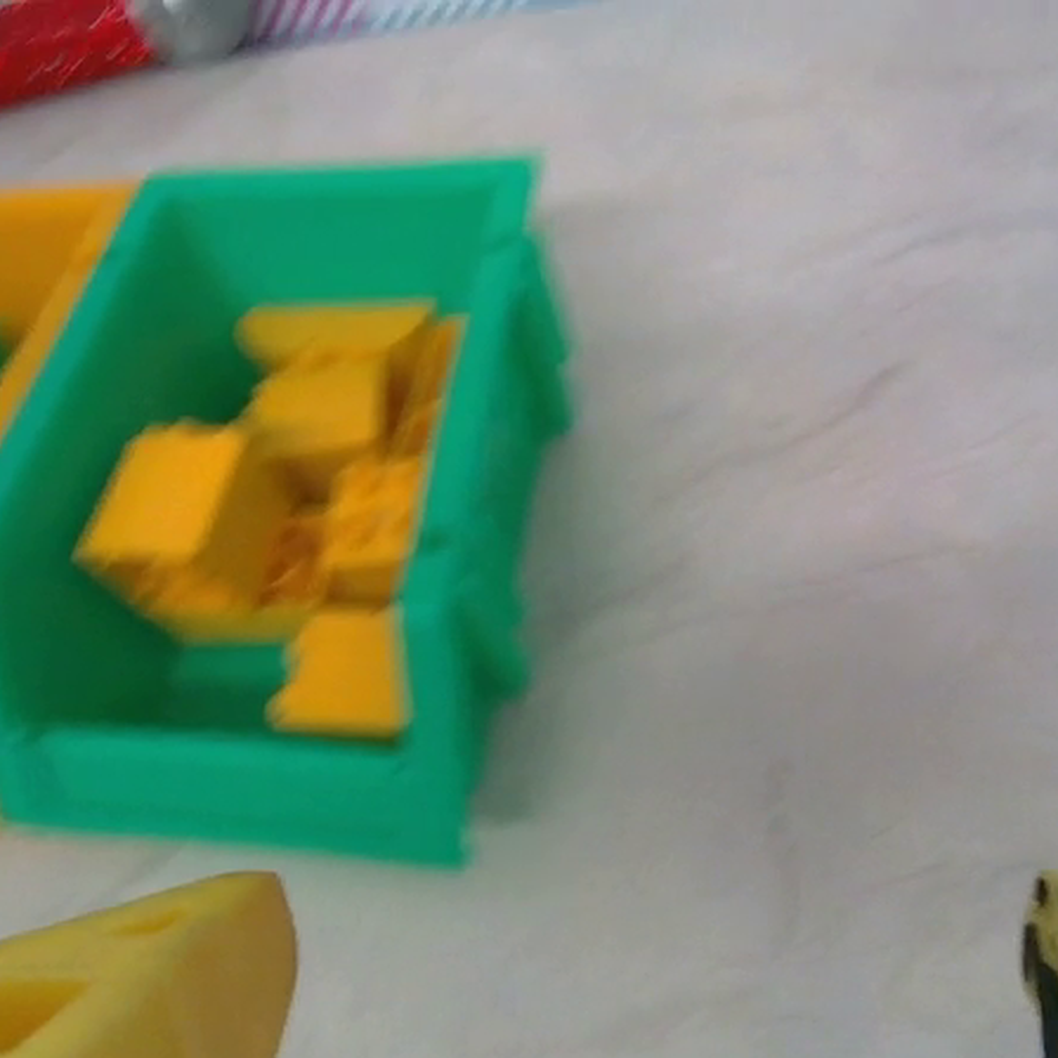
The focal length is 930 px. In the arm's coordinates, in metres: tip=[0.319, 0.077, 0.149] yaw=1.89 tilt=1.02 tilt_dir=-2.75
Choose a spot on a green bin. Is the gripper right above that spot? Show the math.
Green bin: pixel (301, 201)
Where the gripper would land: (731, 1041)
Offset right in the image ≈ -0.108 m
Offset up in the image ≈ 0.212 m
Image right, in the arm's axes = (cos(yaw), sin(yaw)) = (cos(1.89), sin(1.89)) = (-0.314, 0.949)
Image up, in the arm's axes = (-sin(yaw), cos(yaw)) = (-0.949, -0.314)
Move = offset right * image right + offset up * image up = -0.108 * (-0.314, 0.949) + 0.212 * (-0.949, -0.314) = (-0.167, -0.169) m
Target = tip + move = (0.319, 0.077) + (-0.167, -0.169) = (0.152, -0.092) m
Length of the move = sqrt((-0.167)^2 + (-0.169)^2) = 0.238 m
Lined up (within 0.02 m)? 0.238 >= 0.02, so no
